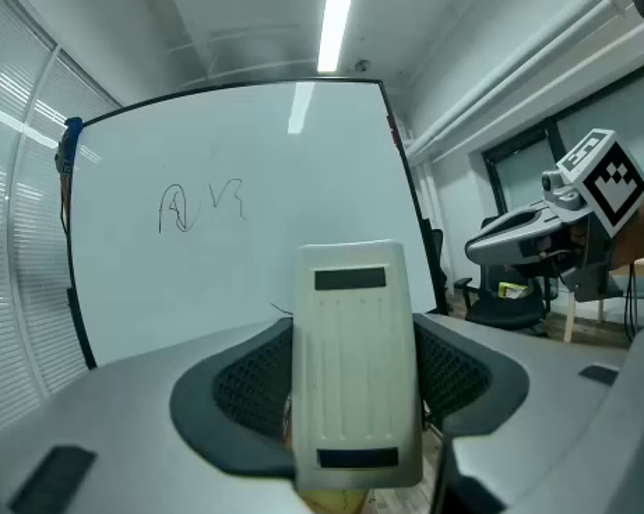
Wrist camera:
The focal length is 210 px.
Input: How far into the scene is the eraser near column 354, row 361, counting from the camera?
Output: 8.8 centimeters from the camera.
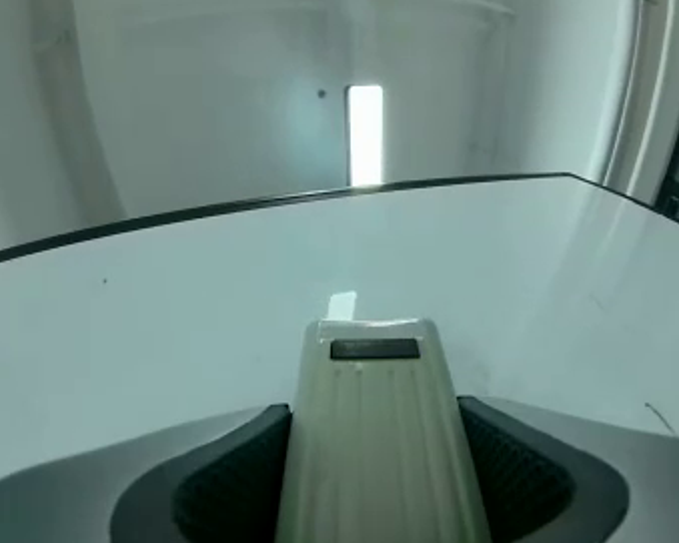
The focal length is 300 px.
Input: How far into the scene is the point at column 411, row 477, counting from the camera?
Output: 6.9 centimeters from the camera.
